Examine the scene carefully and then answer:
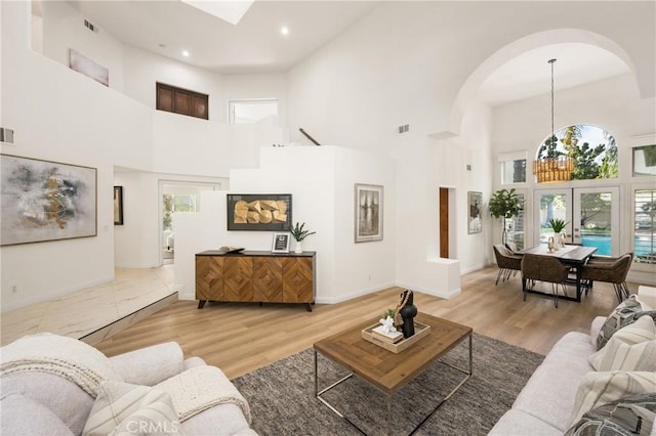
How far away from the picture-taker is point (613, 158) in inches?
239

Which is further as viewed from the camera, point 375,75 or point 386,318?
point 375,75

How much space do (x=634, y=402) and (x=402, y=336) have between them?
1293mm

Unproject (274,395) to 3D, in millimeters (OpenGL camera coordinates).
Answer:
(-453, -1499, -2244)

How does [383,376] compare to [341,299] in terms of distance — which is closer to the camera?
[383,376]

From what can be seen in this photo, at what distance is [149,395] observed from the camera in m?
1.11

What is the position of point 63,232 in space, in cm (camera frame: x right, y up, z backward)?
(-444, -25, -446)

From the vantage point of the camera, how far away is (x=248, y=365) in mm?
2686

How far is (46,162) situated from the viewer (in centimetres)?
421

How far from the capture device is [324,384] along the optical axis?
239cm

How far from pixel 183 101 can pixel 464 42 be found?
23.8 ft

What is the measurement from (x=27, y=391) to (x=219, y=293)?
10.8ft

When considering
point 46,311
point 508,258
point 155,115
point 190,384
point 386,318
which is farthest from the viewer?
point 155,115

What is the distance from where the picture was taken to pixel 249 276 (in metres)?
4.18

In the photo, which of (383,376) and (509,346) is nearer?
(383,376)

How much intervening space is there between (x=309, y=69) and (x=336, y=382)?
7.49m

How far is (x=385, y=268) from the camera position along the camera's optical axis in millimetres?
5352

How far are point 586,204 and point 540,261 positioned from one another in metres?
3.55

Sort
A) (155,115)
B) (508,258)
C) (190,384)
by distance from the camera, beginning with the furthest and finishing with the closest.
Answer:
(155,115)
(508,258)
(190,384)

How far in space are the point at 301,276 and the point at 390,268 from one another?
2.13m

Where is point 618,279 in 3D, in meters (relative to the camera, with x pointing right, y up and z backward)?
(4.59, -0.98, -4.21)

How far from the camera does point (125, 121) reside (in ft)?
18.7

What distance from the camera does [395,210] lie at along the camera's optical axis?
5.50 m
